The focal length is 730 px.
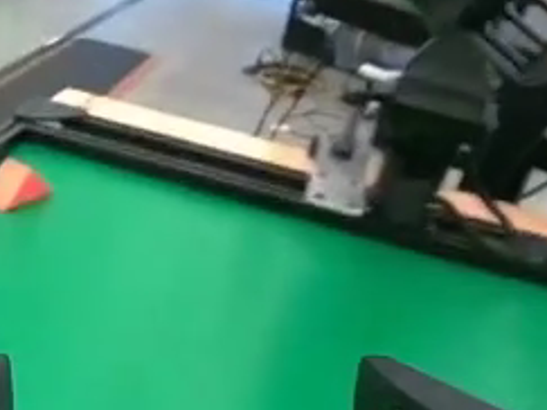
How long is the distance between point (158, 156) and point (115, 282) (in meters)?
0.21

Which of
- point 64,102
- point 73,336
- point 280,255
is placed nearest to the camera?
point 73,336

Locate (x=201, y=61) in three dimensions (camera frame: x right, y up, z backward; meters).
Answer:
(-0.398, 0.750, -3.936)

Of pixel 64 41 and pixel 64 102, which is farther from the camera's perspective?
pixel 64 41

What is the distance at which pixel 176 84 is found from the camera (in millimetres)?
3562

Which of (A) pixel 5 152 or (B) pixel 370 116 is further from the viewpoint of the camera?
(B) pixel 370 116

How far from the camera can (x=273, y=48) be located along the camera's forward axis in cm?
446.2

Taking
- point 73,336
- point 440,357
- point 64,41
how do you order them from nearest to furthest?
point 73,336 < point 440,357 < point 64,41

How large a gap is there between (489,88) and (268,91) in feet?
10.46

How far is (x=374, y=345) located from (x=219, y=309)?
113 millimetres

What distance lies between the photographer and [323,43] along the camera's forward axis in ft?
14.21

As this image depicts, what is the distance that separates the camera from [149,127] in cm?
76.8

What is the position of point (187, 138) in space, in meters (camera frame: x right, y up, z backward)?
(-0.092, 0.069, -0.768)

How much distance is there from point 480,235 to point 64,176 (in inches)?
14.89

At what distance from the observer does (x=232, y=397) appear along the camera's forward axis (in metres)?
0.45

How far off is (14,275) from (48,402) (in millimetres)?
130

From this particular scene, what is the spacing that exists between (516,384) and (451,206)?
0.23 metres

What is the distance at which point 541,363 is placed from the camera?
0.57 meters

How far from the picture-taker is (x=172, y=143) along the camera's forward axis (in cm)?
74.7

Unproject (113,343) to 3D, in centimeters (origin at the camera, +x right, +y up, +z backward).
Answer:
(-10.4, -9.0, -46.3)

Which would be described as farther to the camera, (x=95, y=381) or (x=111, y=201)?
(x=111, y=201)

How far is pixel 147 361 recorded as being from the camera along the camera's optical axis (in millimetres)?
456

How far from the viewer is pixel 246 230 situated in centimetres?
64.5
